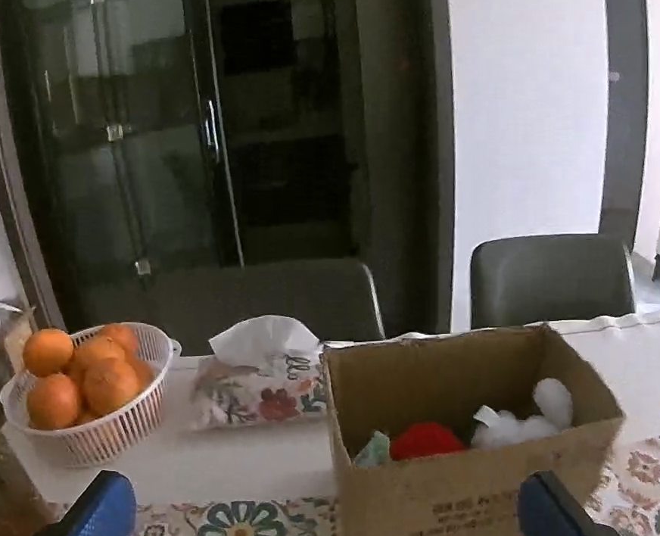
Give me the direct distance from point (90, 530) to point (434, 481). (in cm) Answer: 27.3 centimetres
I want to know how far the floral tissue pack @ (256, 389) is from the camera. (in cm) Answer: 53.7 centimetres
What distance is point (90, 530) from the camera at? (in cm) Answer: 8.1 centimetres
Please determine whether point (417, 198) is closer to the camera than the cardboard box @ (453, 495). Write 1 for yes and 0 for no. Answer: 0
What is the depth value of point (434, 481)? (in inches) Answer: 11.9 inches
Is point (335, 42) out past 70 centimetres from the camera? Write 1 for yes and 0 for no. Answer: 1
